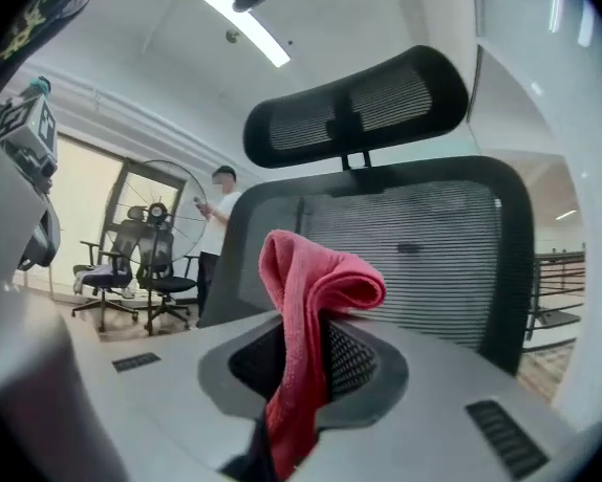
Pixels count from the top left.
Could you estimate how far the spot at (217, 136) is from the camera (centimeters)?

around 207.5 centimeters

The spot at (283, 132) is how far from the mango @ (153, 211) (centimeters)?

This photo doesn't show any mango.

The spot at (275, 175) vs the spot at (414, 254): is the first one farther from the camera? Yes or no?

yes

